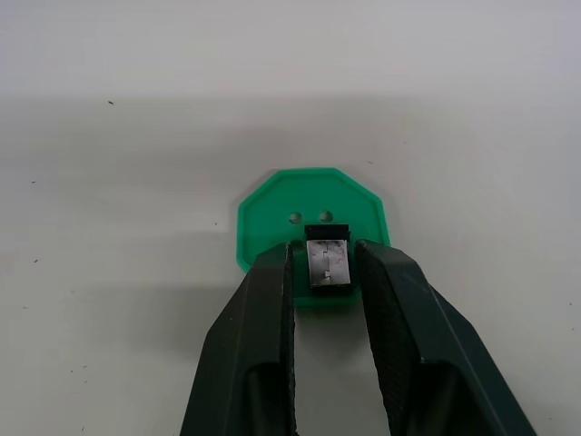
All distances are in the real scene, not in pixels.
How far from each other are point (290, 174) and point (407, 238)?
0.146ft

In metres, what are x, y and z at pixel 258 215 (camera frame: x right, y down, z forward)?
(-0.010, 0.000, 0.118)

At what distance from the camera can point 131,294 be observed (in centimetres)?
11.1

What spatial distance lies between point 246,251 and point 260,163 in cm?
3.7

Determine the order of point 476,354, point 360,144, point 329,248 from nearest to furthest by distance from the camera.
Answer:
point 476,354
point 329,248
point 360,144

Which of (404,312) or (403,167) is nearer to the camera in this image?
(404,312)

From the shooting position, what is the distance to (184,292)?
4.32 inches

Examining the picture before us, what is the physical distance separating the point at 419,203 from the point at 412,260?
0.049 metres

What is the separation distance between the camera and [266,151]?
0.136 meters

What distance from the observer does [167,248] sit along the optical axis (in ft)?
0.387

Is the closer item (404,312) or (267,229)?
(404,312)

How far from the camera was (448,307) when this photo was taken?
6.7 centimetres

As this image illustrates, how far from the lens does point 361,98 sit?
0.498 feet

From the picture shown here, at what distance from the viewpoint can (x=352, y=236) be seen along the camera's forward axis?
112mm

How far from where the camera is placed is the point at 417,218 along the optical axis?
0.388 ft

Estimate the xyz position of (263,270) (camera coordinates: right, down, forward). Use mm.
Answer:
(-6, 12, 77)

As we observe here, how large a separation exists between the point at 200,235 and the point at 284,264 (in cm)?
4.9

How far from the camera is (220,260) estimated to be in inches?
4.46

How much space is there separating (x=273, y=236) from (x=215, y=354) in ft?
0.178

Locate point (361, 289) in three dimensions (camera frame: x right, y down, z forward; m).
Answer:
(0.019, 0.019, 0.092)

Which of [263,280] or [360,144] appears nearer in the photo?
[263,280]

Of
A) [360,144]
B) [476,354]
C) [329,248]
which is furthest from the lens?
[360,144]
